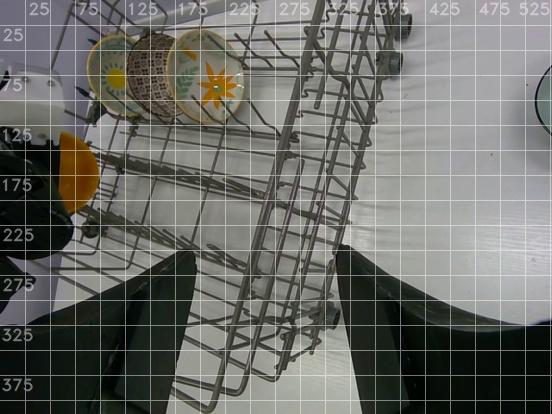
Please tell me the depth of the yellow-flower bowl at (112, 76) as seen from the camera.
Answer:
55 centimeters
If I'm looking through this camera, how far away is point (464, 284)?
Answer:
37 centimeters
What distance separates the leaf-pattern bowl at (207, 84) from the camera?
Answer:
50 centimeters
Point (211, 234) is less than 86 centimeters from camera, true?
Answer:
yep
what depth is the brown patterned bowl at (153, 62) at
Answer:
46 centimeters
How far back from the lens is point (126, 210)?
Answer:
58 centimeters
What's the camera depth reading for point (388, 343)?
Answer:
8 centimeters
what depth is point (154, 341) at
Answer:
10 centimeters
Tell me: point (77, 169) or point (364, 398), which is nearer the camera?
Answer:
point (364, 398)
